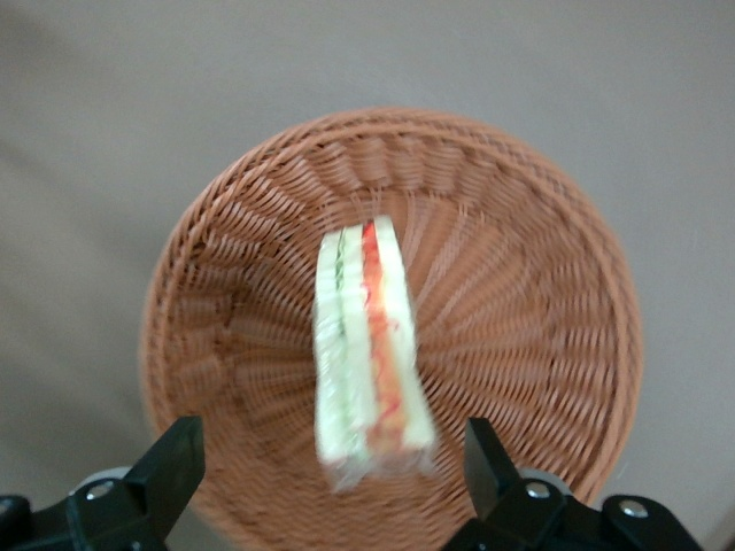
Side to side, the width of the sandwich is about 4.9 cm.
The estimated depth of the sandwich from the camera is 21.0 cm.
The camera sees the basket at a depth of 29.7 cm.
